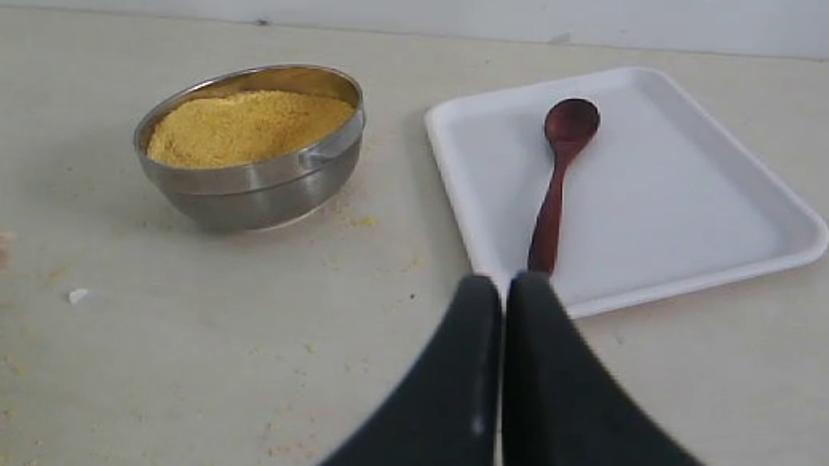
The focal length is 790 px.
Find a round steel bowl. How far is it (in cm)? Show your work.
Pixel: (264, 193)
Endpoints: (144, 171), (363, 127)
Size in pixels = sqrt((363 - 144)^2 + (171 - 127)^2) = 223 px
Real size ≈ 12.7 cm
Distance from the camera = focal length * real size / size in pixels = 790 * 12.7 / 223 = 45.0 cm
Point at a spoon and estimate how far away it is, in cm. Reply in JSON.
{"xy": [572, 120], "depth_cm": 56.2}
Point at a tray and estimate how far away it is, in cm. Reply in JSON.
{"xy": [676, 209], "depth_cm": 48.2}
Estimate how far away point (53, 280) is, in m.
0.473
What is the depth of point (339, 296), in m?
0.439
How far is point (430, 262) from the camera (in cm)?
45.8
